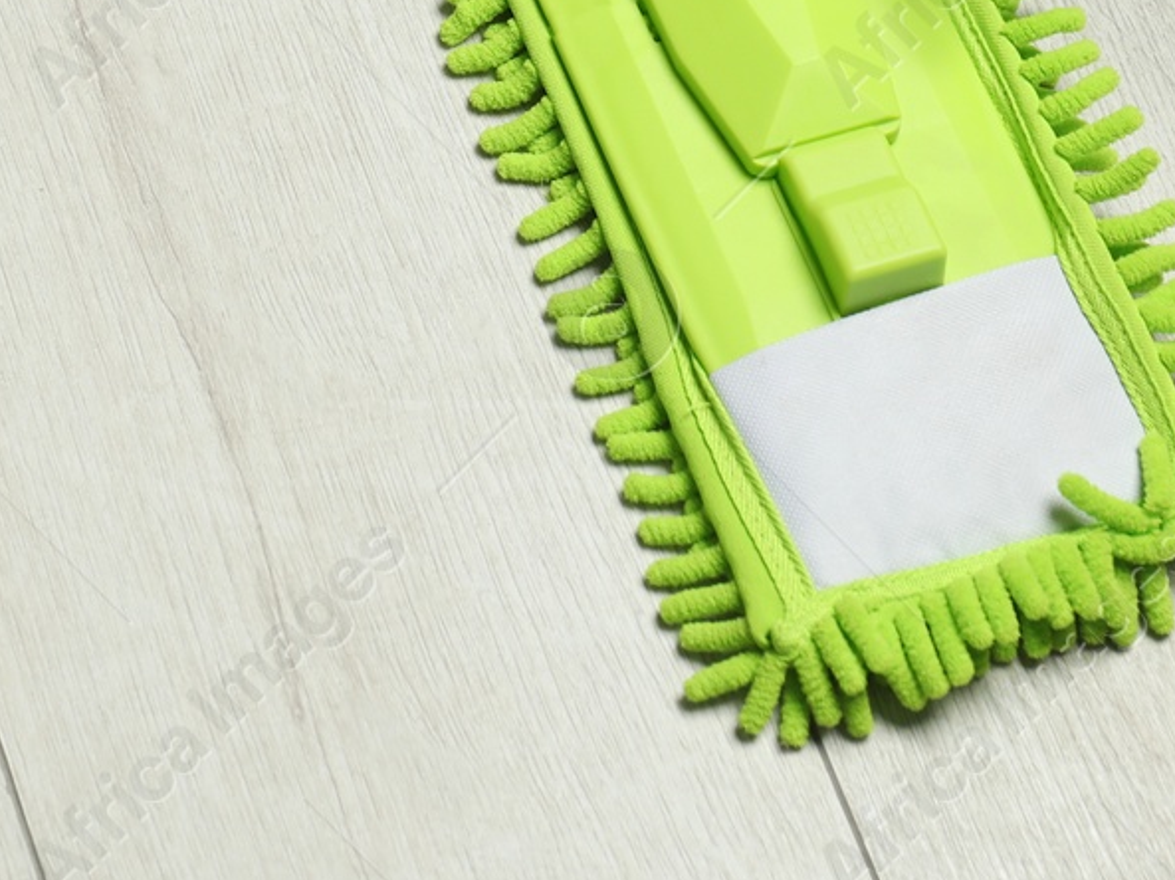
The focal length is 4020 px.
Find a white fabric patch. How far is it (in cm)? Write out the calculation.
Position in the image: (936, 423)
Endpoints: (757, 462), (1120, 383)
Size in pixels = sqrt((1120 - 757)**2 + (462 - 383)**2) = 371 px
Actual size ~ 9.5 cm
Depth = focal length * actual size / size in pixels = 4020 * 9.5 / 371 = 102.9 cm
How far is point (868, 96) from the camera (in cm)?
105.1
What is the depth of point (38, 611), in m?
1.02
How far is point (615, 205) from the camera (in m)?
1.05
